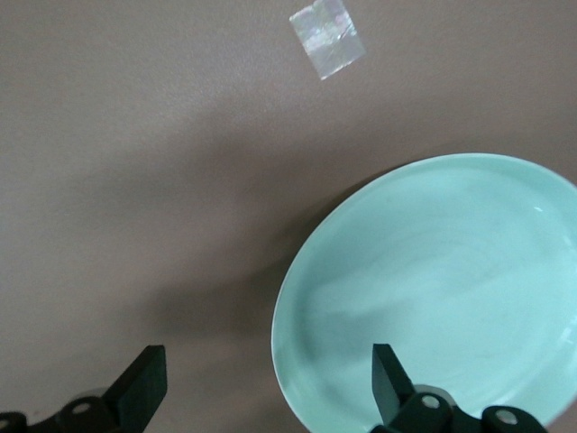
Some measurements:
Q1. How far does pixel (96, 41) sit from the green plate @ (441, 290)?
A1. 20.5 cm

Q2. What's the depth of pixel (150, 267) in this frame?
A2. 17.4 cm

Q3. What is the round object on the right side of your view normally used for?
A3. It is normally used for holding or serving food.

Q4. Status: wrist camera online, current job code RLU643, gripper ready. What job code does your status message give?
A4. The current job code is RLU643.

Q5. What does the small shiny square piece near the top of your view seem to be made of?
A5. Clear plastic or tape

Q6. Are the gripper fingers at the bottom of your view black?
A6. Yes, the gripper fingers are black.

